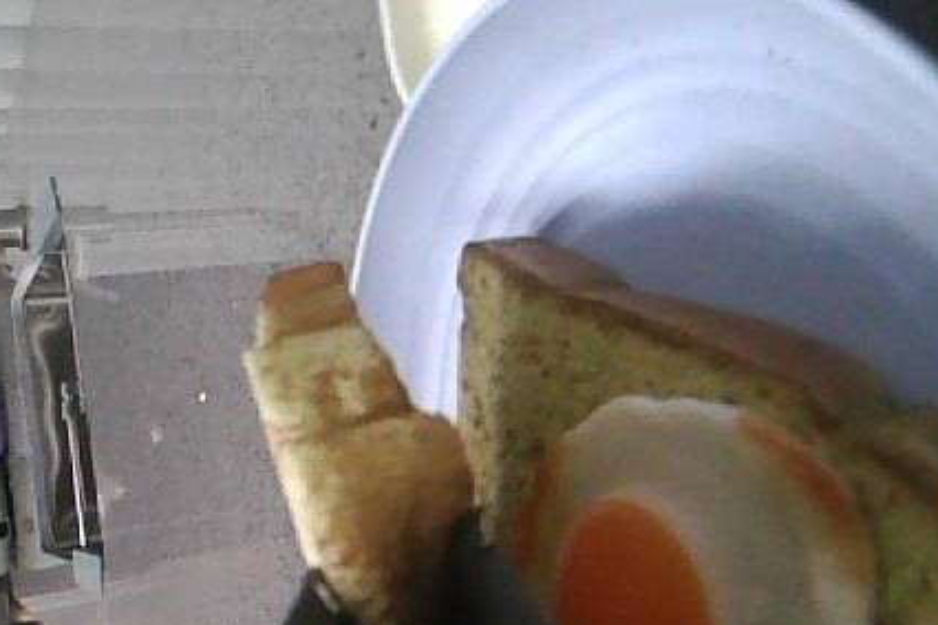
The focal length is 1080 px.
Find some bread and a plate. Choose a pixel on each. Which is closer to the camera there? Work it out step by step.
Bread: pixel (376, 480), depth ≈ 11.1 cm
Plate: pixel (678, 111), depth ≈ 19.3 cm
Comparison: 11.1 < 19.3
Answer: bread
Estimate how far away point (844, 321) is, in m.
0.174
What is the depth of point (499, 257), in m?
0.225
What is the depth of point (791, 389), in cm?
15.0
